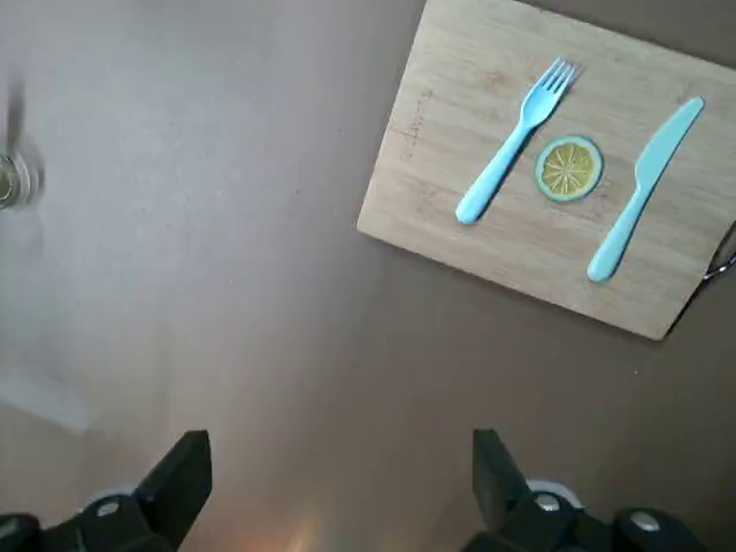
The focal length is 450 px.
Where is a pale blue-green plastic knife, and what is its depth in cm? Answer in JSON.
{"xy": [658, 152], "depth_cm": 39.5}
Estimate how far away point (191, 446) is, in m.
0.128
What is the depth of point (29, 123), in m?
0.527
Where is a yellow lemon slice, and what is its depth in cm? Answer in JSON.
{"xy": [570, 161], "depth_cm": 41.0}
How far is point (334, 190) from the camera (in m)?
0.478
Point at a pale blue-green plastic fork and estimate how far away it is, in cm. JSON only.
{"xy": [545, 94], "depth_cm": 39.6}
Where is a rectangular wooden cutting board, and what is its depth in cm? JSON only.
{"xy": [478, 54], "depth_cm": 39.9}
